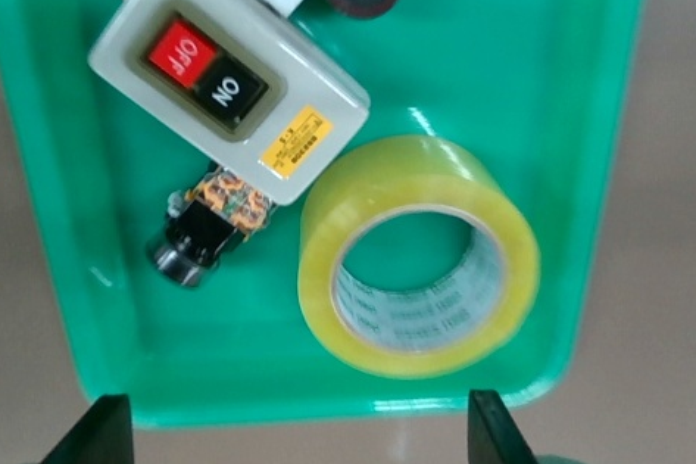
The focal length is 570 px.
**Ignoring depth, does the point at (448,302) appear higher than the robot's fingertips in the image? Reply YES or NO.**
YES

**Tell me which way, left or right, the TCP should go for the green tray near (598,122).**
right

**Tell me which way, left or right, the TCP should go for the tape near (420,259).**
right

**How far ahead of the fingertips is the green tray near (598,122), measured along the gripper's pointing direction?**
about 10.1 centimeters

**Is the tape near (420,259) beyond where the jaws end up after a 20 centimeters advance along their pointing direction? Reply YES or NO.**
NO

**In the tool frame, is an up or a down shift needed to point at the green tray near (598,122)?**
up

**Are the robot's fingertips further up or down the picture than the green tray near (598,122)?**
down

